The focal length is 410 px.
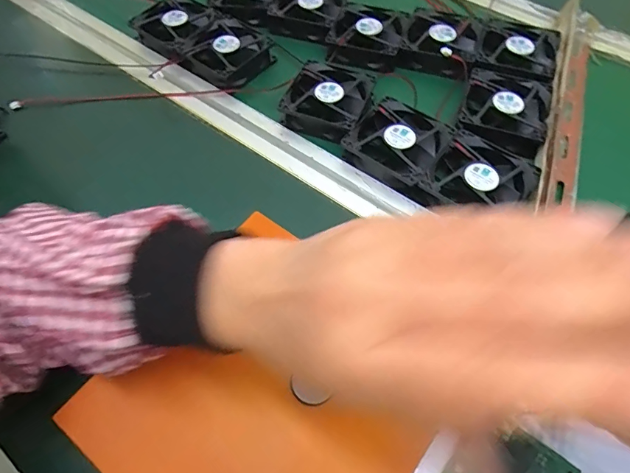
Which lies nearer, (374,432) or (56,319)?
(56,319)

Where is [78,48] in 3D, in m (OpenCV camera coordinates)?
(-0.356, -0.282, 0.615)

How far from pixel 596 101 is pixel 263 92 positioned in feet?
1.189

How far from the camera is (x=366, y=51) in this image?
450mm

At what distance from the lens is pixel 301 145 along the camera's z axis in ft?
1.338

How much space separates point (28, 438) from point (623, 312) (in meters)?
0.339

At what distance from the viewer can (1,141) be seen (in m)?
0.420

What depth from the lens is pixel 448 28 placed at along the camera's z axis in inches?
18.01

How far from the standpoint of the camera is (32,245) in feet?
0.715

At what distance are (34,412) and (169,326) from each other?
6.07 inches

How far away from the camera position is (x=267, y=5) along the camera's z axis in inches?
19.05

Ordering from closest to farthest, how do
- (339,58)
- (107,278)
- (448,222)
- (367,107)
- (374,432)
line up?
1. (448,222)
2. (107,278)
3. (374,432)
4. (367,107)
5. (339,58)

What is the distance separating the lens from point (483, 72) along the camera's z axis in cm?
42.5

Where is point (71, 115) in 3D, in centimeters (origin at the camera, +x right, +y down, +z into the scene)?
(-26.2, -13.0, 43.9)

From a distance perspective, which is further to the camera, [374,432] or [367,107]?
[367,107]

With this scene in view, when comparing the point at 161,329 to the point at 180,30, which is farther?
the point at 180,30

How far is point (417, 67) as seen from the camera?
46.0 cm

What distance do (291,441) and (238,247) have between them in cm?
13.3

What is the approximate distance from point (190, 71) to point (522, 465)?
1.548 feet

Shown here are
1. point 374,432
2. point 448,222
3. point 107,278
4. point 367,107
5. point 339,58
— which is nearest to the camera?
point 448,222

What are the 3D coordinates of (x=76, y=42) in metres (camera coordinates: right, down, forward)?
(-0.346, -0.282, 0.592)

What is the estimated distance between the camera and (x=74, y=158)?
0.473 m

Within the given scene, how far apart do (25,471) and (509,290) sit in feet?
1.059
